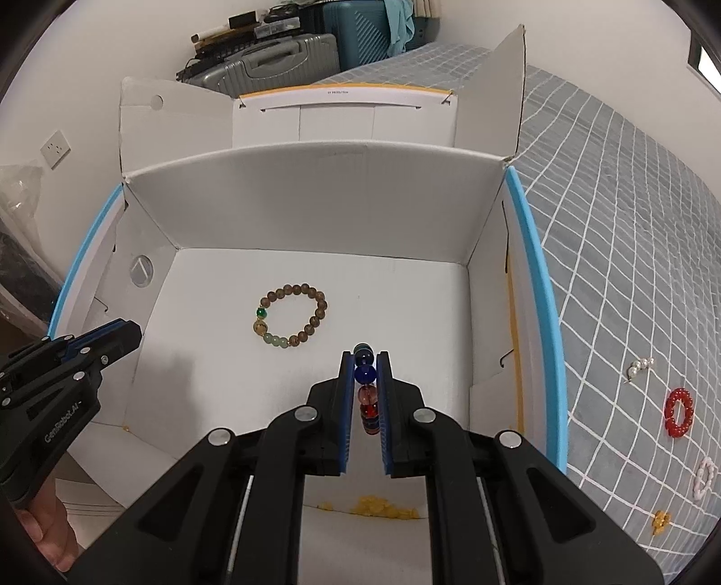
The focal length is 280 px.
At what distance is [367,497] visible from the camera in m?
0.162

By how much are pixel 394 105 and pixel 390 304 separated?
0.292 metres

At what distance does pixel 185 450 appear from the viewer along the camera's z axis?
0.577 feet

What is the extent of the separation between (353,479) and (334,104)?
1.453ft

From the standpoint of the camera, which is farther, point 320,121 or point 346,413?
point 320,121

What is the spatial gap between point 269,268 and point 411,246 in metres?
0.135

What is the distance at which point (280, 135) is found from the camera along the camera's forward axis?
35.6 cm

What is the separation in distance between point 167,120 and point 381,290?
317mm

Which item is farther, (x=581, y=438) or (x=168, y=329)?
(x=168, y=329)

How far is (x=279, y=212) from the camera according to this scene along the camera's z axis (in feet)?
0.717

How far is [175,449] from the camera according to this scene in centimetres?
17.6

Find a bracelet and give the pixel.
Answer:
[290, 321]

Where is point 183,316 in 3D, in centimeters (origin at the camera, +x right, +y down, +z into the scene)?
(-18.7, 2.3, 23.6)

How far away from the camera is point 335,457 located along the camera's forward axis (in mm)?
64

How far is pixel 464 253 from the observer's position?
9.33 inches

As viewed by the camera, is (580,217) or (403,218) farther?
(580,217)

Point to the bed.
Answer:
[631, 224]

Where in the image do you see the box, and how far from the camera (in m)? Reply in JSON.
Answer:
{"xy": [315, 211], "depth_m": 0.215}

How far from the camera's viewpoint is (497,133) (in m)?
0.169

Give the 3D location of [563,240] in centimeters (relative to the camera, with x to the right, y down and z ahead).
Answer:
(24.2, -6.5, 27.6)
